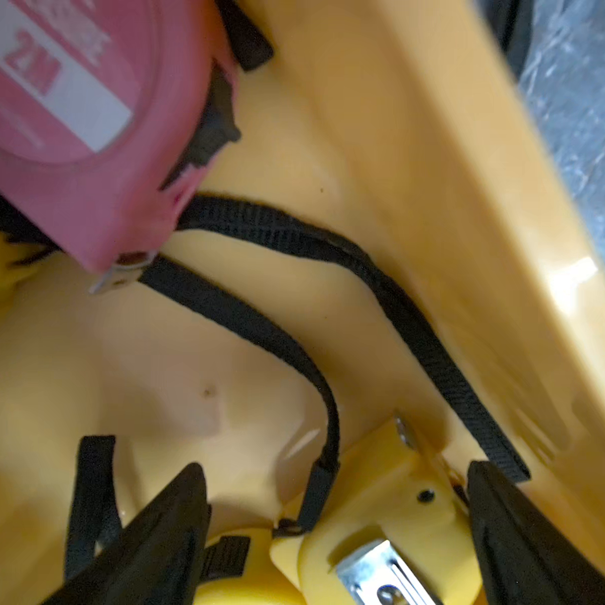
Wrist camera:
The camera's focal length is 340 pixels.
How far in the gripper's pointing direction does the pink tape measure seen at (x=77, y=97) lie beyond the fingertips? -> Roughly 0.7 cm ahead of the tips.
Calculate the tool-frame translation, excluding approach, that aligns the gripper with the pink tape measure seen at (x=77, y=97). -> Shift 4.6 cm to the left and 9.0 cm up.
